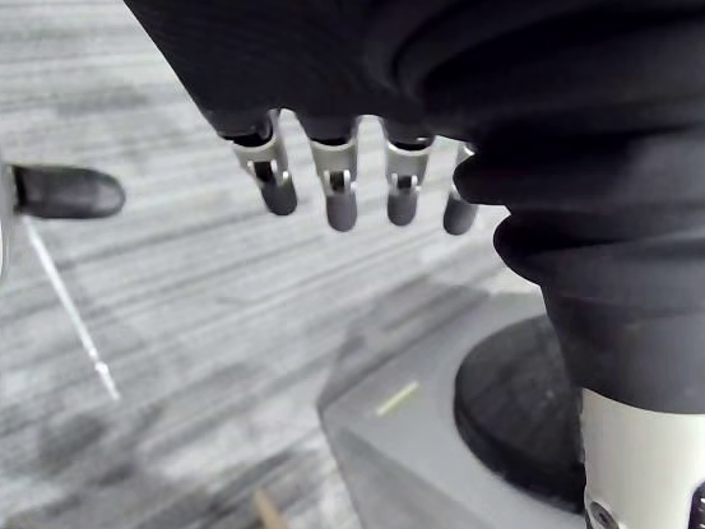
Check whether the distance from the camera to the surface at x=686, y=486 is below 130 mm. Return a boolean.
true
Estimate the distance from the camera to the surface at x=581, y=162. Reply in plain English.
The surface at x=581, y=162 appears at a camera distance of 48 mm.
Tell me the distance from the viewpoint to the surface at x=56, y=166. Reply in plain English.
The camera depth at the surface at x=56, y=166 is 527 mm.
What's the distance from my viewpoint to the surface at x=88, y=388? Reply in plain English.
By my estimate, the surface at x=88, y=388 is 558 mm from the camera.
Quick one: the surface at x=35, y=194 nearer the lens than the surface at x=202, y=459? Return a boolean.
true
